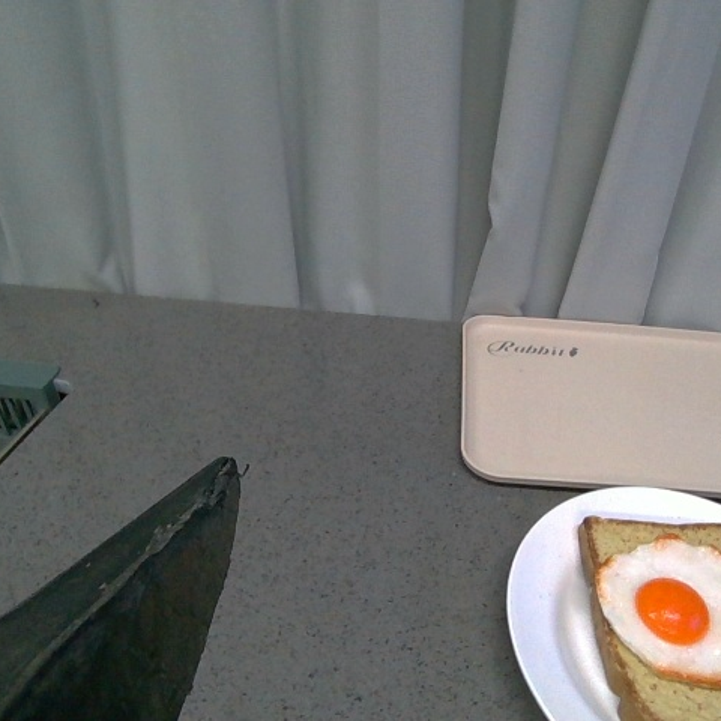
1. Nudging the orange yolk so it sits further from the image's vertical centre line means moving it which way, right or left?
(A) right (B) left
A
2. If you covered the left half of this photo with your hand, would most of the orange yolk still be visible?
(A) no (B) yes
B
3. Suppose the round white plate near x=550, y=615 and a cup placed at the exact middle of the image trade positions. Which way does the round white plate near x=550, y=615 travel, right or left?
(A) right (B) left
B
